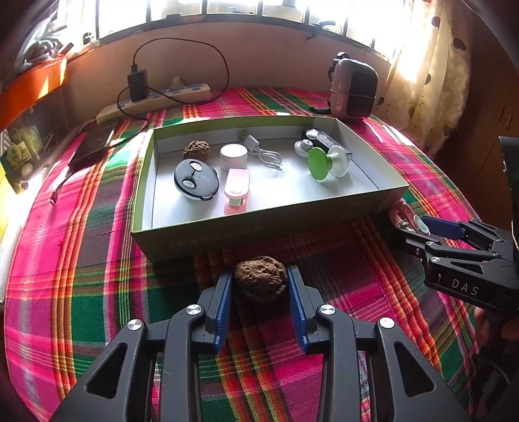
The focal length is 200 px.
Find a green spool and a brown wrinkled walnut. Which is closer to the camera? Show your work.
Green spool: pixel (325, 163), depth ≈ 17.7 cm
Brown wrinkled walnut: pixel (261, 282), depth ≈ 10.2 cm
Depths: 10.2 < 17.7
Closer to the camera: brown wrinkled walnut
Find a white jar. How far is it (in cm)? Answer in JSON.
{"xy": [233, 155], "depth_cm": 18.1}
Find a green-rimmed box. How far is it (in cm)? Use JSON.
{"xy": [260, 228], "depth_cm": 12.9}
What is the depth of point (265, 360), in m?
0.095
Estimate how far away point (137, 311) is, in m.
0.104
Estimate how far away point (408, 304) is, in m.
0.118
